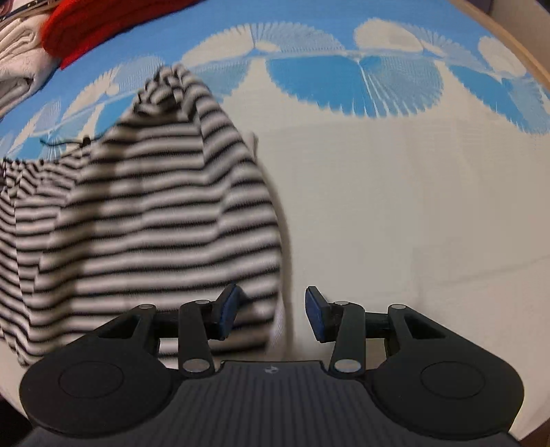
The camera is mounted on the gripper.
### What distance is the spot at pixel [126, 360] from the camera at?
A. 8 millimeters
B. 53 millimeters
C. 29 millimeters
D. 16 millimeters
B.

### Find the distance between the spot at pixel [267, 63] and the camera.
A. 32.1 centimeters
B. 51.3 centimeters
A.

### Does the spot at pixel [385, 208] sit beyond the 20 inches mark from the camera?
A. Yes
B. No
B.

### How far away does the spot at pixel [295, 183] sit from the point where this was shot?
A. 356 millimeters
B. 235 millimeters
B.

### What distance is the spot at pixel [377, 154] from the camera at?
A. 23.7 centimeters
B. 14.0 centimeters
A.

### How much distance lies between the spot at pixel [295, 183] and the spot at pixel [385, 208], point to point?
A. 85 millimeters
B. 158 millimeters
A.

